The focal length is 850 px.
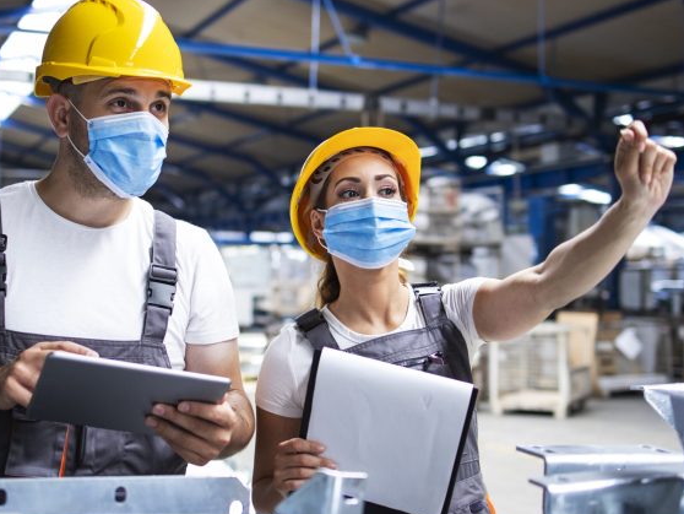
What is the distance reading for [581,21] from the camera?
36.5ft

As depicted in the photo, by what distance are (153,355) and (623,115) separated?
41.4 feet

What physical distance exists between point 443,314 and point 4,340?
103 cm

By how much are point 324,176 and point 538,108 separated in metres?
13.4

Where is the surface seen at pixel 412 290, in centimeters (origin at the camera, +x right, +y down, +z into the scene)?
(18, 9, 222)

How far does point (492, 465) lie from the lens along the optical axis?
7292mm

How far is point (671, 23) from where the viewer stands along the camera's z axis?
1091 centimetres

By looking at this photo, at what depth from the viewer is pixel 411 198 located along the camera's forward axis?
2.39 m

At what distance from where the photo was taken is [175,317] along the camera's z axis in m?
1.91

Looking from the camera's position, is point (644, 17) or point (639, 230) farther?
point (644, 17)

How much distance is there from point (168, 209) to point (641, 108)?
1595 centimetres

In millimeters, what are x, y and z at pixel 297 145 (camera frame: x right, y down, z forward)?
(-1034, -2572, 19716)

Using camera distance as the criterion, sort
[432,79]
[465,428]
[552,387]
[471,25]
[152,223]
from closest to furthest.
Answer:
1. [465,428]
2. [152,223]
3. [552,387]
4. [471,25]
5. [432,79]

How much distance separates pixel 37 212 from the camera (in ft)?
6.12

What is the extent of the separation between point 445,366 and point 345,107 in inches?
372

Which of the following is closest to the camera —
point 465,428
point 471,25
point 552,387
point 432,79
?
point 465,428

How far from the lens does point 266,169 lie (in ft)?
71.0

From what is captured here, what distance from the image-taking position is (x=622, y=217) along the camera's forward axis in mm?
1840

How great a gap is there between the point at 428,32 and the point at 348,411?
37.2 feet

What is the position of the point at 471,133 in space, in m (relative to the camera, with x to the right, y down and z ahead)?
(2.52, -2.42, 16.79)

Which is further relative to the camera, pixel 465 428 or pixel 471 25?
pixel 471 25

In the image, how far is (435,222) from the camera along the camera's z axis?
1075cm

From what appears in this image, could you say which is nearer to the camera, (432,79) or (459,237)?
(459,237)
